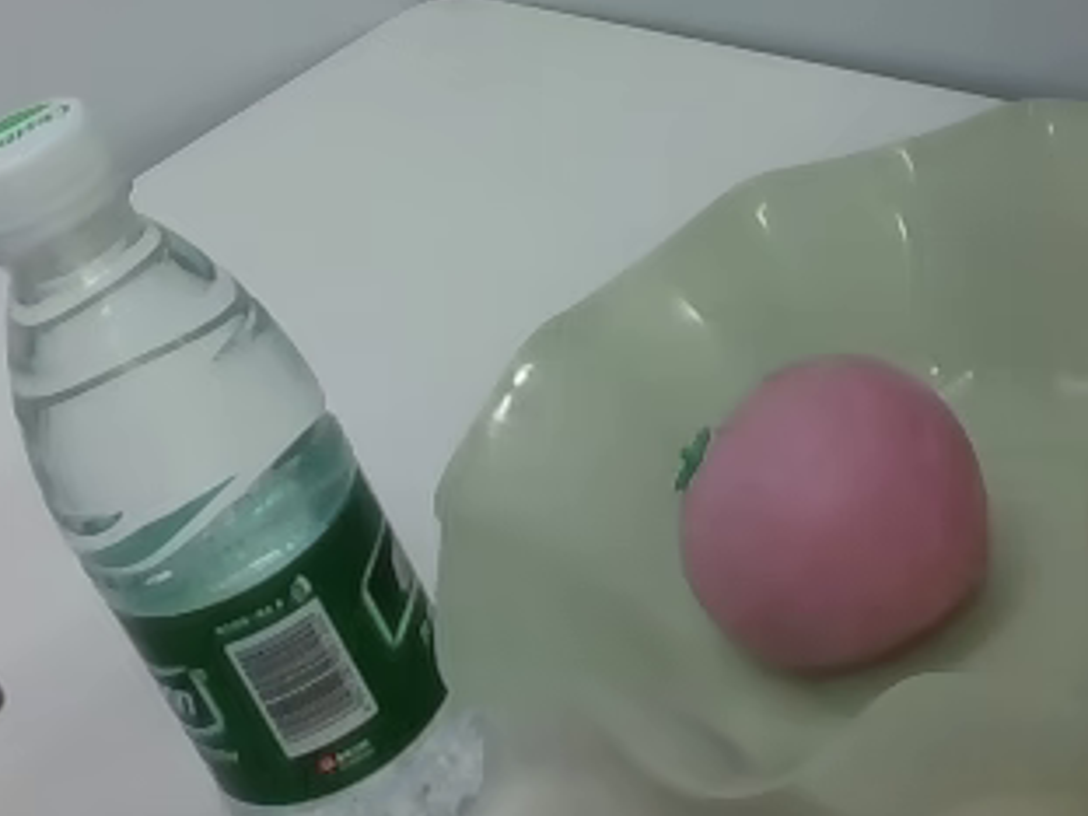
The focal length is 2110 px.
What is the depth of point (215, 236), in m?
0.804
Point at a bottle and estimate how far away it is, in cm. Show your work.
Pixel: (215, 509)
Edges: (78, 558), (336, 424)
Size in the image = sqrt((336 - 78)^2 + (558 - 424)^2) = 291 px
True size ≈ 5.8 cm
Distance from the camera = focal length * true size / size in the image = 2110 * 5.8 / 291 = 42.1 cm
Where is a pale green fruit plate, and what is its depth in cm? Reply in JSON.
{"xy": [1047, 257], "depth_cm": 50.8}
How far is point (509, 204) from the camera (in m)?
0.726
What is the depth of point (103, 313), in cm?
41.2
